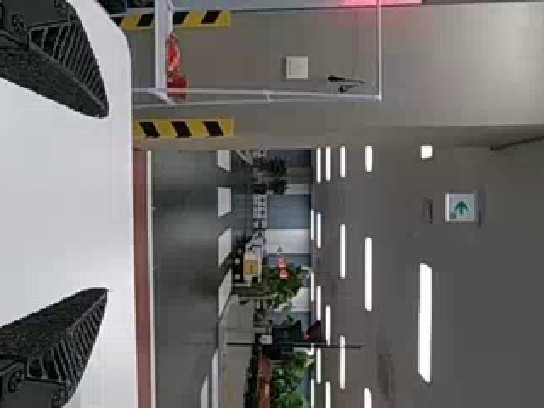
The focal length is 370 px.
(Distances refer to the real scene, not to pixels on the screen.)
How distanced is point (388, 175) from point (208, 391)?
4.162 m

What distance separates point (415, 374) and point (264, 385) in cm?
640.6

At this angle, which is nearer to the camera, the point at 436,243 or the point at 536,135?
the point at 536,135

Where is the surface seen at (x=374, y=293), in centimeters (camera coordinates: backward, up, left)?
(-615.8, -146.8, -167.9)

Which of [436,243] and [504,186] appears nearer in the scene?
[504,186]

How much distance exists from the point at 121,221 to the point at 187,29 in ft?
6.213

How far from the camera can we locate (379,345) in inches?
230.00

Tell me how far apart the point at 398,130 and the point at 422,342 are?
2991 millimetres

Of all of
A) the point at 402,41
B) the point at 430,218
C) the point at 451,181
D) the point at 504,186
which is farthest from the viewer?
the point at 430,218

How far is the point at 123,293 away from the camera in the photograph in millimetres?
552

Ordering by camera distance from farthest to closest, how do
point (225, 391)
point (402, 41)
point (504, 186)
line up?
point (225, 391)
point (504, 186)
point (402, 41)

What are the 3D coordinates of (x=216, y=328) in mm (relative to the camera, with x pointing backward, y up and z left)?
(-6386, -2184, 972)

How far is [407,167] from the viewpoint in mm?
4707

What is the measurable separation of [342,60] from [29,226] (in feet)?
6.697

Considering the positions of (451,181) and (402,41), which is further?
(451,181)

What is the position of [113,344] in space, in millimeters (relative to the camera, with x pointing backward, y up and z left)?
(-517, -203, 230)

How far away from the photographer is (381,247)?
580.3cm

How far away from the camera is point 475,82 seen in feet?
6.840

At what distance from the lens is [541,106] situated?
208.0cm

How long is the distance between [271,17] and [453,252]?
272.6 centimetres

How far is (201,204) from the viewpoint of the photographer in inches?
204.21

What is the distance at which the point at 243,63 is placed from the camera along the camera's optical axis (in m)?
2.105

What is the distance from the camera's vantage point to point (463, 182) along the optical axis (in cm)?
335.6
